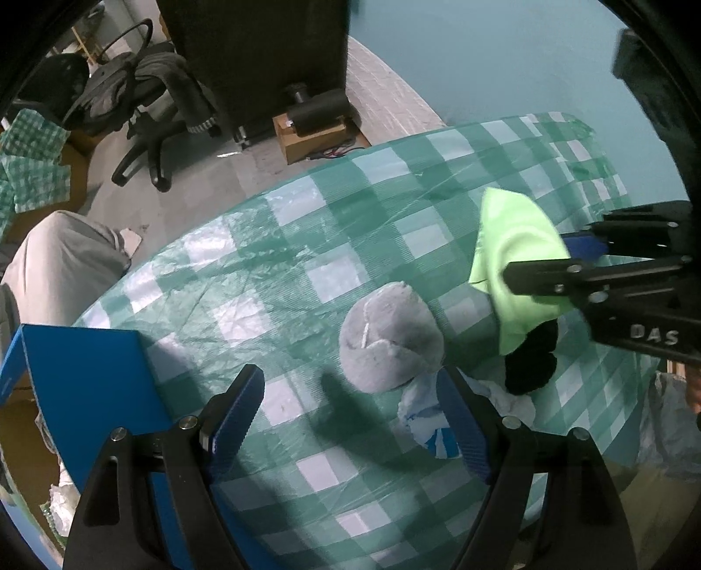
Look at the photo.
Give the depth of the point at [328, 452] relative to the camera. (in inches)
6.3 in

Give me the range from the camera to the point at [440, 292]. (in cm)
17.8 cm

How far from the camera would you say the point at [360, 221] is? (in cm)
18.0 cm

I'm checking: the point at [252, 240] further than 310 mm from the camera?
No

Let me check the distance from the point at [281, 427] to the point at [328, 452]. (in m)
0.036 m

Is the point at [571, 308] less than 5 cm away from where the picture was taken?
No

